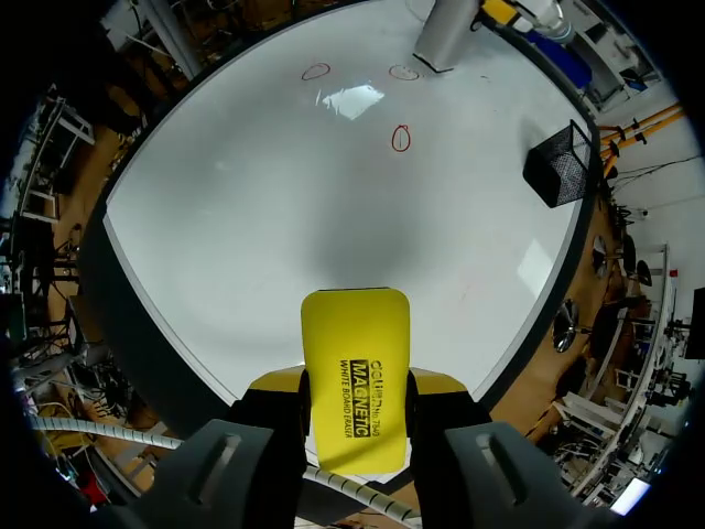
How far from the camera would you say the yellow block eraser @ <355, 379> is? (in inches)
About 3.5 in.
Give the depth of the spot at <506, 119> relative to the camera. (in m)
About 0.240 m.
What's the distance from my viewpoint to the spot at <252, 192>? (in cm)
Depth: 21.1 cm.
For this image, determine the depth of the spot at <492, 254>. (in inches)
Close to 9.0 in.
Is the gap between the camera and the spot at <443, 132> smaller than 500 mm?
yes
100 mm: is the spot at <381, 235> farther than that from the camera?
yes
